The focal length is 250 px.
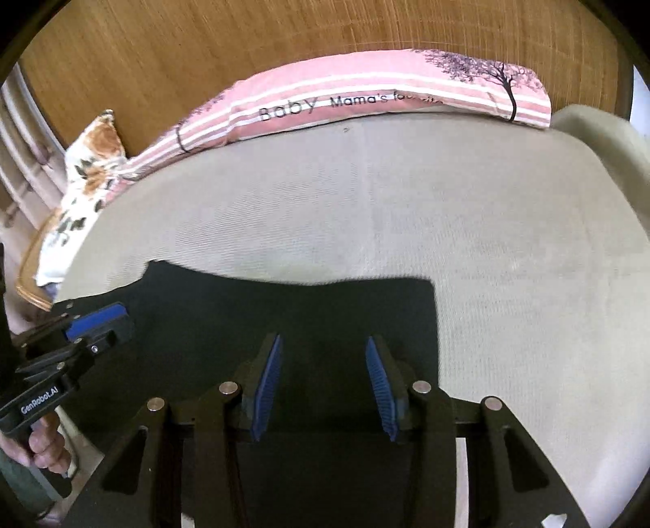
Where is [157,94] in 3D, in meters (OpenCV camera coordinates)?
(-0.452, -0.490, 0.427)

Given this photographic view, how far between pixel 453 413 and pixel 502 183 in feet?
0.795

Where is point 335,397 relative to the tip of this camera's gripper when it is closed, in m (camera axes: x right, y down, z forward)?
(0.006, 0.034, 0.003)

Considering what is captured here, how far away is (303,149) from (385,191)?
0.148 m

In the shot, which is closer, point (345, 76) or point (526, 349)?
point (526, 349)

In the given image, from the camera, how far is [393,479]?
0.097 meters

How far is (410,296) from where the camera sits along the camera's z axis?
0.157 metres

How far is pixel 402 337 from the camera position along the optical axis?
0.472 ft

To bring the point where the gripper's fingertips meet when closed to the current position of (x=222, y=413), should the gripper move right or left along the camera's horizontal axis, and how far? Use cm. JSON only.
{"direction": "left", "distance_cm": 3.2}

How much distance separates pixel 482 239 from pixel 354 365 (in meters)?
0.145

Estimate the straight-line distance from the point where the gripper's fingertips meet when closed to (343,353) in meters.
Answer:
0.023

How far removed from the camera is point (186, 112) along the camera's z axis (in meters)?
0.490

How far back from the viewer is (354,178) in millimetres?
250

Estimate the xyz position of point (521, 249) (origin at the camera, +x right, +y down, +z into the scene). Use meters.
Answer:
(0.166, -0.022, 0.161)

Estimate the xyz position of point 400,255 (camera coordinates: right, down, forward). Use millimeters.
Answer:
(60, -15, 189)

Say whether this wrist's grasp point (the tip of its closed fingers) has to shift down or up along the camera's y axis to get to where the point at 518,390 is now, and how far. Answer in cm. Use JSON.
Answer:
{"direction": "down", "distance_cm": 3.9}

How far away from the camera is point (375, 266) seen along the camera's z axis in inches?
7.47

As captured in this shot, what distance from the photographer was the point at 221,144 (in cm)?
38.6

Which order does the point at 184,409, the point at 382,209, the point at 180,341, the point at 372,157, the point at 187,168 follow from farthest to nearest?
the point at 187,168 → the point at 372,157 → the point at 382,209 → the point at 180,341 → the point at 184,409

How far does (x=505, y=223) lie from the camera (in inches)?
6.96

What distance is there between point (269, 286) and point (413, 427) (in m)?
0.147

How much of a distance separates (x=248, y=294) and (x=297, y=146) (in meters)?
0.237

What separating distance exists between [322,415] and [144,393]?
0.533ft

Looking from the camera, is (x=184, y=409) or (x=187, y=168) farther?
(x=187, y=168)

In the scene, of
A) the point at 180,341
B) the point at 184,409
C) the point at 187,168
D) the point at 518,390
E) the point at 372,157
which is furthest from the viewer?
the point at 187,168

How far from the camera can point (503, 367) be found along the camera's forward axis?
0.124 meters

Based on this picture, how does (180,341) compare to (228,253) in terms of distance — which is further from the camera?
(228,253)
